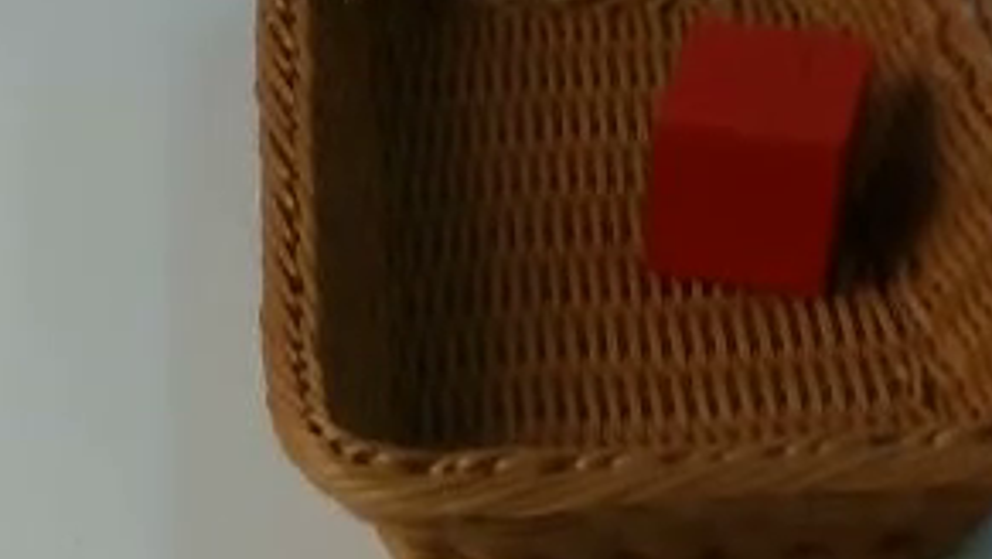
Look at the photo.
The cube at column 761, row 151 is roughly 2.0 inches across.
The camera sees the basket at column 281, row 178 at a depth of 21.3 inches.
